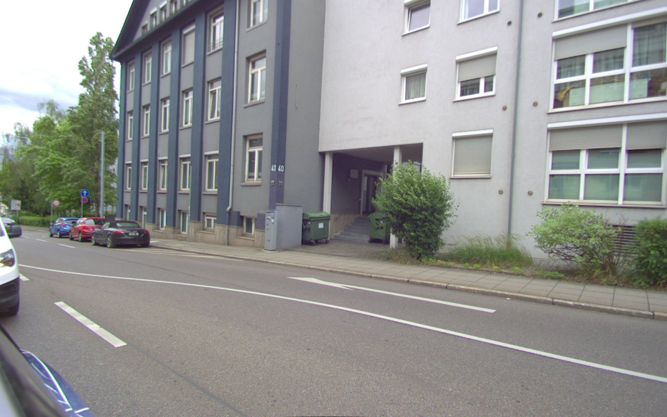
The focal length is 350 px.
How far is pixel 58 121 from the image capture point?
5211cm

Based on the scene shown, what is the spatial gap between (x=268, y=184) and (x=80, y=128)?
30747mm

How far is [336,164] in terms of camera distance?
18.2m

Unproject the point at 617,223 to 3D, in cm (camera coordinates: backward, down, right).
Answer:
(-796, 36, 663)

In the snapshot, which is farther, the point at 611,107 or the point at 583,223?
the point at 611,107

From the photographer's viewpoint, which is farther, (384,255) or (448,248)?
(448,248)

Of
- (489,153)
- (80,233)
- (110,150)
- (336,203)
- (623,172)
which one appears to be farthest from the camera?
(110,150)

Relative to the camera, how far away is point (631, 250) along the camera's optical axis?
7.68 metres

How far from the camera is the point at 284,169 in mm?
15265

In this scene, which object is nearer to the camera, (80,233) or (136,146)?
(80,233)

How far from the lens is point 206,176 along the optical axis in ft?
63.6

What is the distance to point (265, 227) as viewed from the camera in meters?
15.4

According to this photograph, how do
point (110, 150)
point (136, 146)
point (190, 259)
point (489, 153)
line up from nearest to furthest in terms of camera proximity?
1. point (489, 153)
2. point (190, 259)
3. point (136, 146)
4. point (110, 150)

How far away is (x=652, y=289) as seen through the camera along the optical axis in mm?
6977

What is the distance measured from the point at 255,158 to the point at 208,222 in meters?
5.40

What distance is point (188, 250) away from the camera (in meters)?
15.9

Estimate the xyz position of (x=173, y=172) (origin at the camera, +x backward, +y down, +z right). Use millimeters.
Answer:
(-21332, -2088, -9510)

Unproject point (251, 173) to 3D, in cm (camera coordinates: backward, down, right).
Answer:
(-1718, -165, -380)

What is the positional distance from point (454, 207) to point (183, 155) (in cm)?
1607

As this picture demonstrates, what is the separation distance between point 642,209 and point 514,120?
414 centimetres

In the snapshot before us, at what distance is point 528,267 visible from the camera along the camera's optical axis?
9.29 metres

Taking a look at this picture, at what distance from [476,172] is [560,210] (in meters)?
3.55

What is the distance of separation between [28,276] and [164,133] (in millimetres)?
15877
